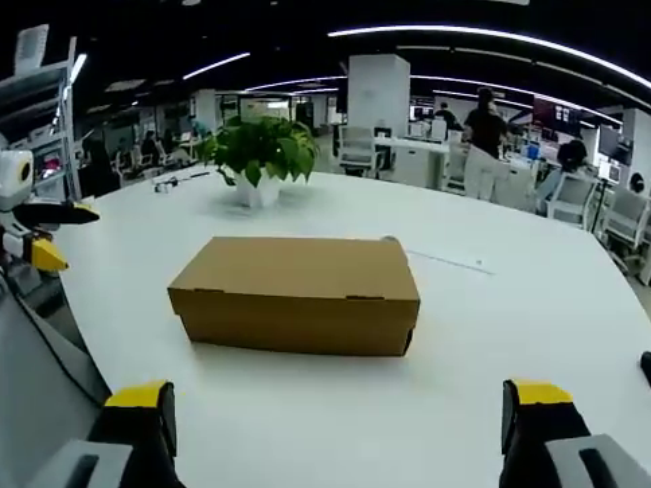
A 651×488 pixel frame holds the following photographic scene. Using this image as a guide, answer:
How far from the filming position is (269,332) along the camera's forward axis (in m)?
0.32

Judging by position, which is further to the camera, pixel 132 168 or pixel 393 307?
pixel 132 168

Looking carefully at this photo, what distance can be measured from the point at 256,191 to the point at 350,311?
2.132 feet

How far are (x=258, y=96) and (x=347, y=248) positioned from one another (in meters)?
6.79

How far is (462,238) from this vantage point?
650 millimetres

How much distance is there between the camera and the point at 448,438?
21.4 cm

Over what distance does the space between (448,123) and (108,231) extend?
563.1 cm

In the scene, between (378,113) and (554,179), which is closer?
(554,179)

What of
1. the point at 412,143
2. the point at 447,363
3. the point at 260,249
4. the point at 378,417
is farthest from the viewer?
the point at 412,143

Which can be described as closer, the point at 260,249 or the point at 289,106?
the point at 260,249

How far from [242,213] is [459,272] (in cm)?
61.9

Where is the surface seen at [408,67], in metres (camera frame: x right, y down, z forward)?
(1.751, -3.903, 5.170)

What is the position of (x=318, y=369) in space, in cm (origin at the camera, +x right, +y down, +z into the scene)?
(-1.0, 14.7, 31.2)

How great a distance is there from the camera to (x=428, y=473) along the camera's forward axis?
18.2 centimetres

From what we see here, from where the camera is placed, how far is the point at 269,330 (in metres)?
0.32

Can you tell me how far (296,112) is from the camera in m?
5.80

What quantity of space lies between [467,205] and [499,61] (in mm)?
5242

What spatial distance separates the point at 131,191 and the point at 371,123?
16.750 feet

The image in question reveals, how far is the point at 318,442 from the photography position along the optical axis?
0.22m

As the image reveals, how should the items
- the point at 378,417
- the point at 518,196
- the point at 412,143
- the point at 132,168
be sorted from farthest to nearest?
the point at 132,168 > the point at 412,143 > the point at 518,196 > the point at 378,417

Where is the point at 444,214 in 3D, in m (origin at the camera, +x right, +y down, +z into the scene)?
(0.362, -0.094, 0.810)

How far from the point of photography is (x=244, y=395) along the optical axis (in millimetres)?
274

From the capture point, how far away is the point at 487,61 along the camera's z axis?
4014 mm
